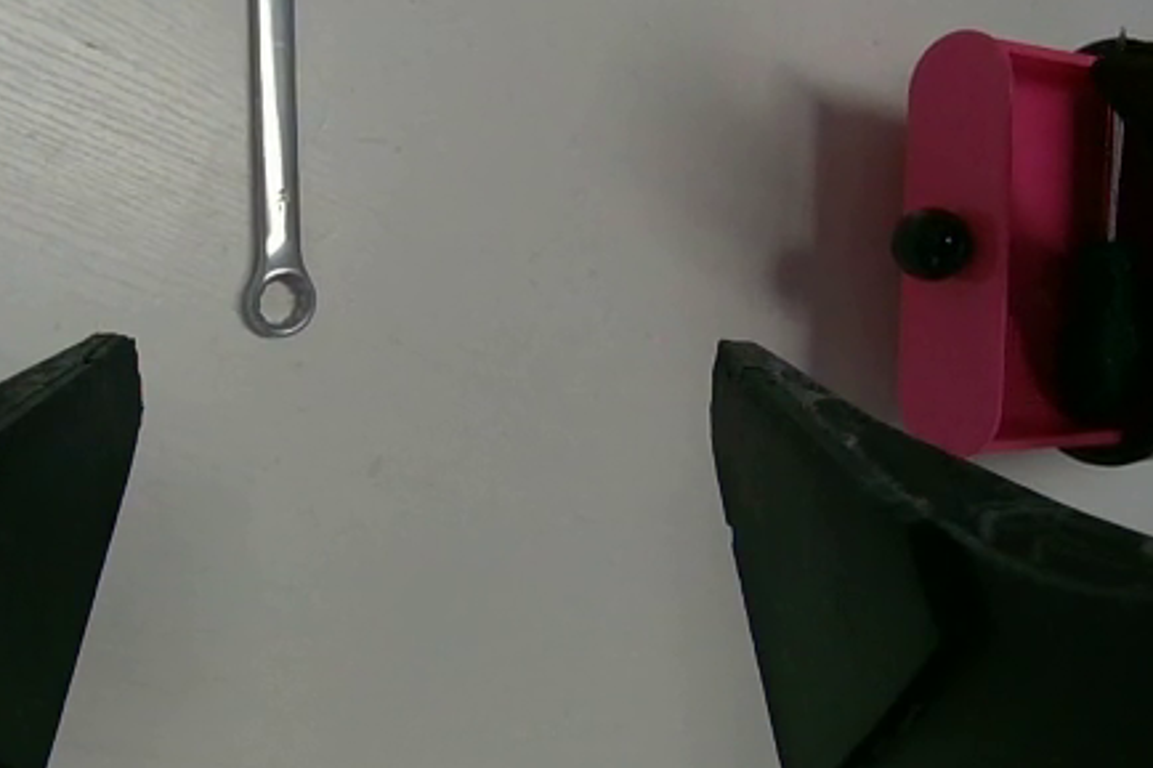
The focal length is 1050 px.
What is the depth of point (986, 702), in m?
0.071
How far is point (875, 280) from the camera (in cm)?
53.4
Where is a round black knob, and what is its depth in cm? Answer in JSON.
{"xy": [931, 243], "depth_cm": 42.2}
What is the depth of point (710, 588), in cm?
47.0
